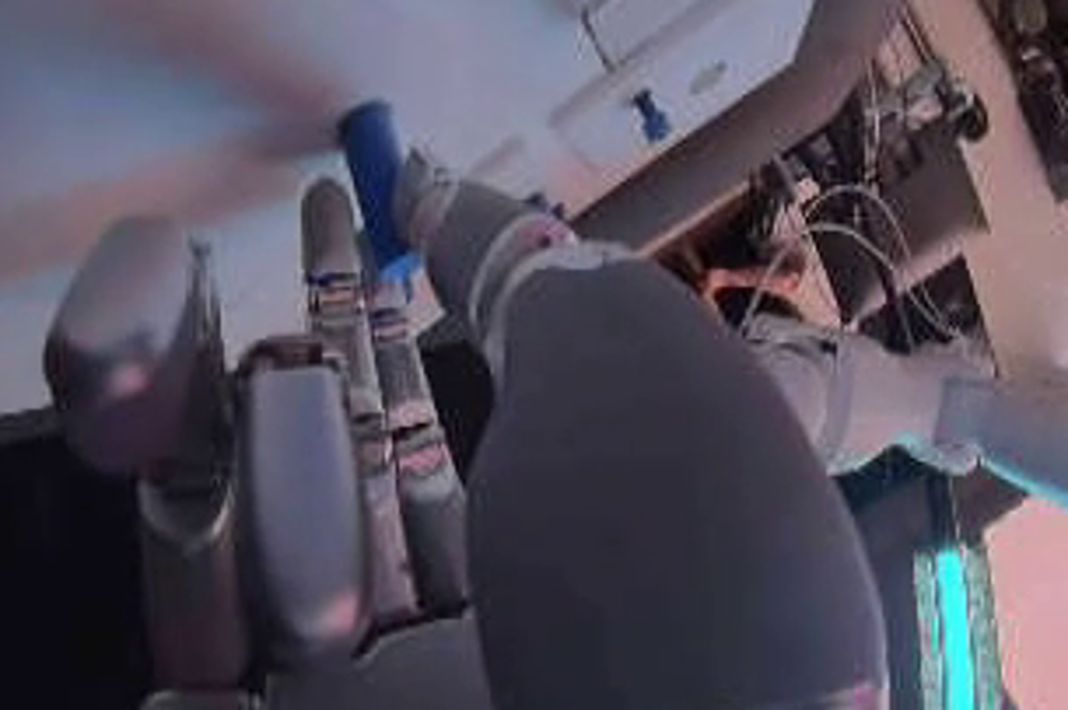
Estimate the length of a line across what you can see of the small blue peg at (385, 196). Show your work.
True span ≈ 4.3 cm
Edges: (361, 107), (406, 273)
Span in the image = √((406 − 361)² + (273 − 107)²) = 172 px
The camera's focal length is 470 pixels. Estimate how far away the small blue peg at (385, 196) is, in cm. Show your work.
Depth = focal length × true span ÷ span in the image = 470 × 4.3 ÷ 172 = 11.8 cm
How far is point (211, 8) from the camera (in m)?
0.080
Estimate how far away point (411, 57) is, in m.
0.130
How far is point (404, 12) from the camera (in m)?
0.114
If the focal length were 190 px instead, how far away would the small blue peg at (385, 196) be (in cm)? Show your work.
Depth = focal length × true span ÷ span in the image = 190 × 4.3 ÷ 172 = 4.8 cm
